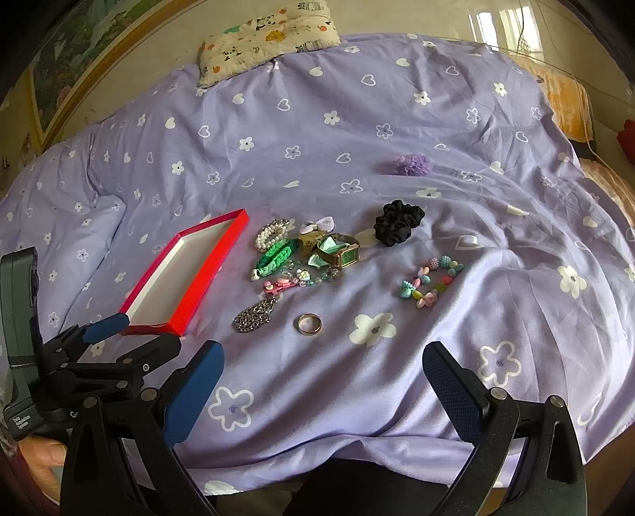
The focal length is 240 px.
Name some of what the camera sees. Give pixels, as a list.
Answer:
- patterned pillow (266, 38)
- pastel bead bracelet (430, 284)

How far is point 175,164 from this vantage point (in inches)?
23.83

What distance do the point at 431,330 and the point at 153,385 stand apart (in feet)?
0.914

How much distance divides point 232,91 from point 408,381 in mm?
789

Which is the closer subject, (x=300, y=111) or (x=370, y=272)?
(x=370, y=272)

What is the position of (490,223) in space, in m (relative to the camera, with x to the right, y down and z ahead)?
(0.225, -0.065, 0.267)

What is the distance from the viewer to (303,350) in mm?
212

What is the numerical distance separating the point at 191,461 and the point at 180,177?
29.04 inches

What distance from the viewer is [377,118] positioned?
51.3cm

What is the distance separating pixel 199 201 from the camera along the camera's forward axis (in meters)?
0.606

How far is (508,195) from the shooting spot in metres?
0.311

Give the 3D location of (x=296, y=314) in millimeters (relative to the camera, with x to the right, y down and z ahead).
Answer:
(-27, 42, 245)

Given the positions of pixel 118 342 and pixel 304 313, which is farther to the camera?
pixel 118 342

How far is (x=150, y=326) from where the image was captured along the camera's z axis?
26.2 cm

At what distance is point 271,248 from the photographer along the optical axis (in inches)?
13.76

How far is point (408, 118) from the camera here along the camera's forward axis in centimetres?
49.0

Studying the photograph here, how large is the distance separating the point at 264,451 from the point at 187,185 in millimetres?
715

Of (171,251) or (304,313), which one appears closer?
(304,313)
